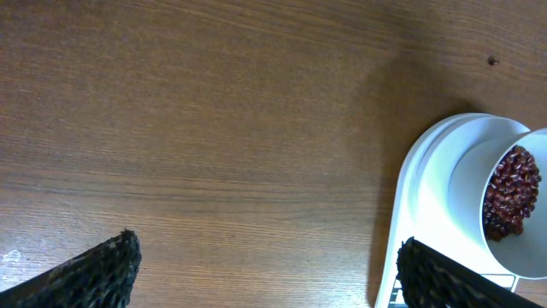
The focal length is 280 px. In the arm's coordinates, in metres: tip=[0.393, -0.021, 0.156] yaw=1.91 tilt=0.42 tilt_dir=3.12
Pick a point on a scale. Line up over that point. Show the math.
Scale: at (422, 222)
Where the gripper would land: (244, 179)
Gap right in the image ≈ 0.161 m
Gap up in the image ≈ -0.037 m
Image right, in the arm's axes = (cos(yaw), sin(yaw)) = (cos(1.91), sin(1.91)) = (-0.333, 0.943)
Image up, in the arm's axes = (-sin(yaw), cos(yaw)) = (-0.943, -0.333)
Move = gap right * image right + gap up * image up = 0.161 * (-0.333, 0.943) + (-0.037) * (-0.943, -0.333) = (-0.019, 0.164) m
Target = tip + move = (0.393, -0.021) + (-0.019, 0.164) = (0.374, 0.143) m
Distance to move = sqrt((-0.019)^2 + 0.164^2) = 0.165 m
Lined up before moving (within 0.02 m)? 0.165 >= 0.02, so no
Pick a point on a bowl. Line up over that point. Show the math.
Bowl: at (519, 251)
Where the gripper would land: (244, 179)
Gap right in the image ≈ 0.240 m
Gap up in the image ≈ -0.059 m
Image right, in the arm's axes = (cos(yaw), sin(yaw)) = (cos(1.91), sin(1.91)) = (-0.333, 0.943)
Image up, in the arm's axes = (-sin(yaw), cos(yaw)) = (-0.943, -0.333)
Move = gap right * image right + gap up * image up = 0.240 * (-0.333, 0.943) + (-0.059) * (-0.943, -0.333) = (-0.024, 0.246) m
Target = tip + move = (0.393, -0.021) + (-0.024, 0.246) = (0.369, 0.225) m
Distance to move = sqrt((-0.024)^2 + 0.246^2) = 0.247 m
Lined up before moving (within 0.02 m)? 0.247 >= 0.02, so no
